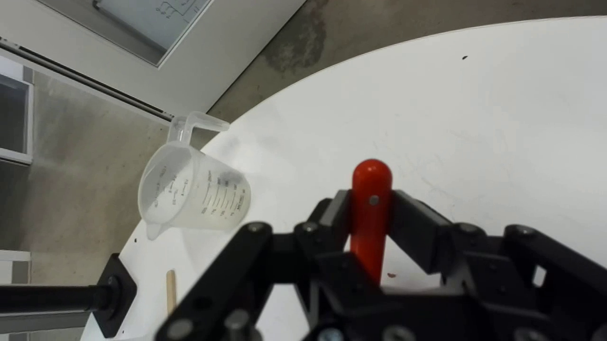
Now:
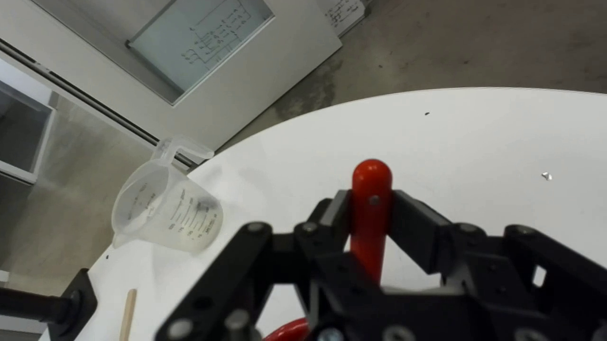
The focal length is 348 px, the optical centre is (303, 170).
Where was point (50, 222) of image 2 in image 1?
[57, 200]
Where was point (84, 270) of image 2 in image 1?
[115, 255]
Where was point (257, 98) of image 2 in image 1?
[244, 47]
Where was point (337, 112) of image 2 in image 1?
[357, 67]
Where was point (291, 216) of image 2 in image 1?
[324, 184]
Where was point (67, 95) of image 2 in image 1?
[43, 70]
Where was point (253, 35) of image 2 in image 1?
out of view
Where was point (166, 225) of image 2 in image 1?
[199, 209]
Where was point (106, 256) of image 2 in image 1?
[134, 240]
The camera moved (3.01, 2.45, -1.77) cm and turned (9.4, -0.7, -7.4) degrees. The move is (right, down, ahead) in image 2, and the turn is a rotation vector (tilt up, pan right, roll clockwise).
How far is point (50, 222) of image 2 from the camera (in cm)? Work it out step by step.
In image 1: (57, 200)
Lens distortion: small
Without the rotation = (57, 200) rotated by (-9.4, 0.7, 7.4) degrees = (53, 226)
Parallax in y = 226 - 222 = 4 px, too small to triangulate
Estimated depth: about 245.8 cm
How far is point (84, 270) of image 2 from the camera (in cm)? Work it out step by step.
In image 1: (115, 255)
Lens distortion: small
Without the rotation = (115, 255) rotated by (-9.4, 0.7, 7.4) degrees = (98, 291)
Parallax in y = 291 - 270 = 21 px
Pixels from centre = 291 - 170 = 121 px
Depth = (focal length * move down - pixels from centre * move ahead) / parallax = (348 * 2.45 - 121 * (-1.77)) / 21 = (852.6 - (-214.17)) / 21 = 1066.77 / 21 = 50.8 cm
